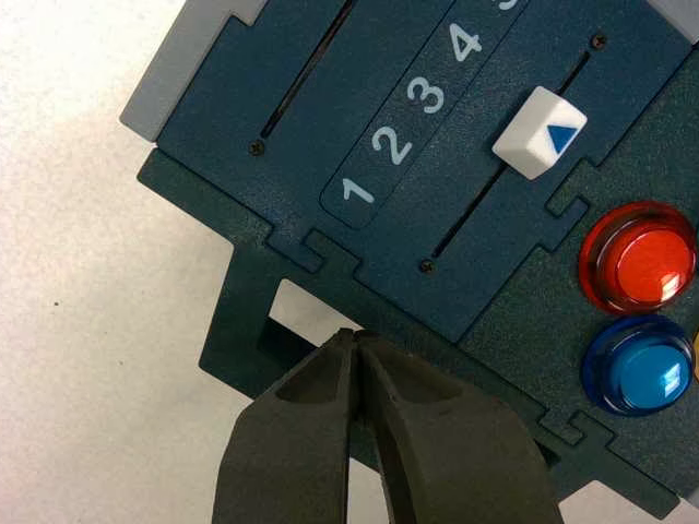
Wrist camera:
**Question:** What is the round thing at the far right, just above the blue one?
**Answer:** It is a shiny red push button.

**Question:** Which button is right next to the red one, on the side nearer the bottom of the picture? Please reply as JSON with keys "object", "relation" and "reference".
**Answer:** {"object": "blue button", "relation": "next to", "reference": "red button"}

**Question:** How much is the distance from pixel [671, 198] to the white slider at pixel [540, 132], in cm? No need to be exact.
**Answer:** As the crow flies, pixel [671, 198] to the white slider at pixel [540, 132] is 5 cm.

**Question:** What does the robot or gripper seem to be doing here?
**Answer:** Working with a slider and button task board

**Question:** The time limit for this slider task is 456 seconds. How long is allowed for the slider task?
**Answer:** 456 seconds

